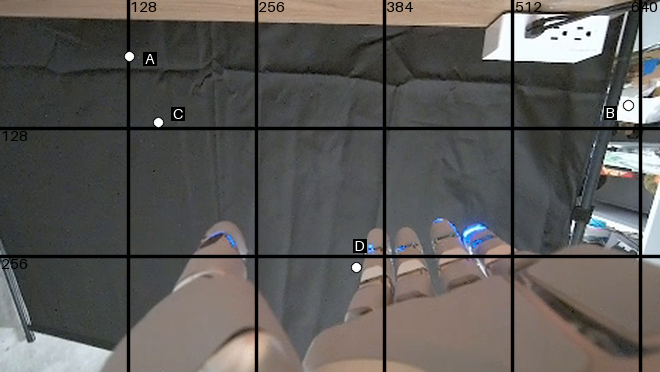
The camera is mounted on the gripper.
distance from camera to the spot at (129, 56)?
Roughly 72.4 cm.

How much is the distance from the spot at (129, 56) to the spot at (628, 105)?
Roughly 175.5 cm.

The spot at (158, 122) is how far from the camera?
Roughly 75.4 cm.

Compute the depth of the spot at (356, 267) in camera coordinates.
Roughly 74.7 cm.

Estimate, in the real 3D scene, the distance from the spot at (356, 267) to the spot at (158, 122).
Roughly 56.9 cm.

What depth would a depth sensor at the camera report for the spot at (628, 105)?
Roughly 132.8 cm.

